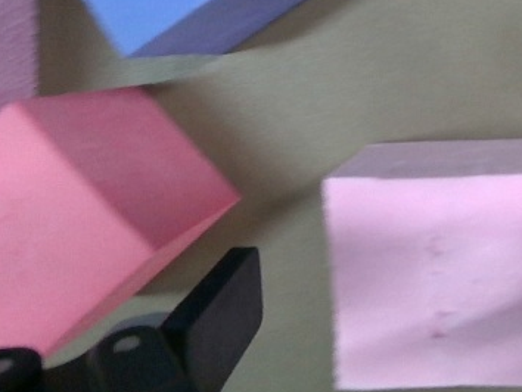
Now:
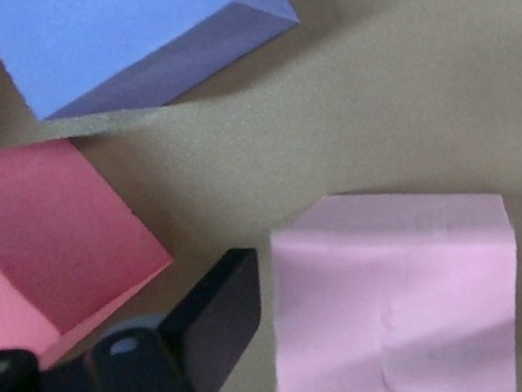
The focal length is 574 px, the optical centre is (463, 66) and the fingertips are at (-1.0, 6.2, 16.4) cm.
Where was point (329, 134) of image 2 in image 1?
[380, 78]
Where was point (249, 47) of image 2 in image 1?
out of view
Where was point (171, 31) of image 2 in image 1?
out of view
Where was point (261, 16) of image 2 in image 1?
out of view
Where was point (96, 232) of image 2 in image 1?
[172, 168]
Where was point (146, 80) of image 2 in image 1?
[216, 21]
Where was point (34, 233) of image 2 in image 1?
[121, 165]
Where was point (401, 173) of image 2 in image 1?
[445, 118]
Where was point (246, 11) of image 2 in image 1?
out of view
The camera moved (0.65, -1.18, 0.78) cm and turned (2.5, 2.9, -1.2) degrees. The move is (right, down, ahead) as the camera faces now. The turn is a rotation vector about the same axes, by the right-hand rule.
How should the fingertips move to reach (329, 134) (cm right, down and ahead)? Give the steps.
In image 1: (380, 78)
Lens distortion: small
With the camera's turn undone = (380, 78) rotated by (-2.5, -2.9, 1.2) degrees = (349, 101)
Disparity in y = 101 - 134 = -33 px
Pixels from centre = 101 - 66 = 35 px
Depth = (focal length * move down - pixels from centre * move ahead) / disparity = (574 * (-1.18) - 35 * 0.78) / (-33) = (-677.32 - 27.3) / (-33) = -704.62 / (-33) = 21.4 cm
Right of the camera = (x - centre x) * depth / focal length = (329 - 463) * 21.4 / 574 = -5.0 cm
Down from the camera = (y - centre y) * depth / focal length = (134 - 66) * 21.4 / 574 = 2.5 cm
From the fingertips = (right, down, depth) - fingertips = (-5.0, 2.5, 21.4) - (-1.0, 6.2, 16.4) = (-4.0, -3.7, 5.0) cm
Between the fingers? no
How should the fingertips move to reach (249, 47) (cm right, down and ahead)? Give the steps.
In image 1: out of view, so can't triangulate
Estimated depth: about 19.7 cm
Right of the camera = (x - centre x) * depth / focal length = (249 - 463) * 19.7 / 574 = -7.3 cm
Down from the camera = (y - centre y) * depth / focal length = (47 - 66) * 19.7 / 574 = -0.7 cm
From the fingertips = (right, down, depth) - fingertips = (-7.3, -0.7, 19.7) - (-1.0, 6.2, 16.4) = (-6.3, -6.9, 3.3) cm
Between the fingers? no
